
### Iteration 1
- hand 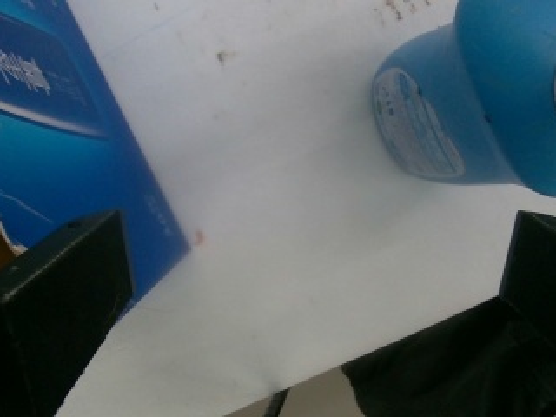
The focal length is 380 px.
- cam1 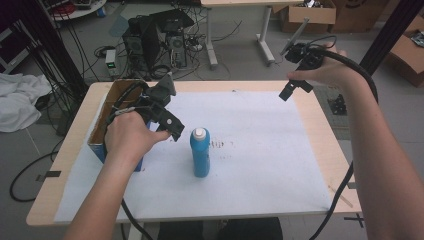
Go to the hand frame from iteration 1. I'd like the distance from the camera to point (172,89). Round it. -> Roughly 28 cm.
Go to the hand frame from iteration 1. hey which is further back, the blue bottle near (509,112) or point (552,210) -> Point (552,210).

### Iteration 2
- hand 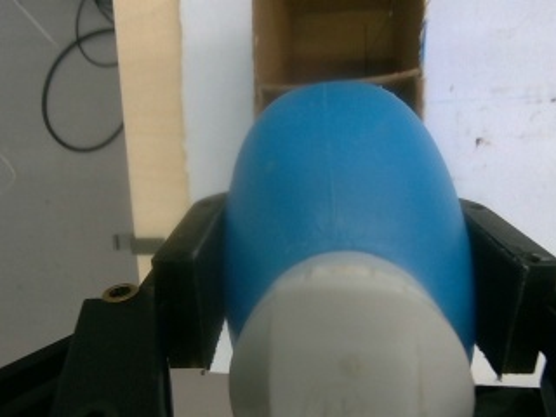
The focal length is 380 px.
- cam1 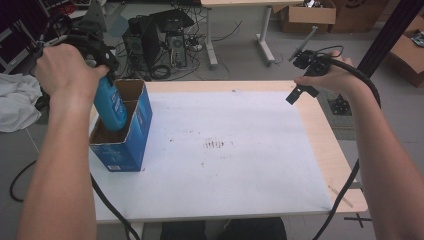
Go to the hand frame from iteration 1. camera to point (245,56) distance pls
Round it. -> Roughly 27 cm.
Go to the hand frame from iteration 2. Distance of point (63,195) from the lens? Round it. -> Roughly 118 cm.
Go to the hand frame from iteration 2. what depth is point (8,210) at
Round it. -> Roughly 123 cm.
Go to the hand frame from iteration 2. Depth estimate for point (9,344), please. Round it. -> Roughly 132 cm.
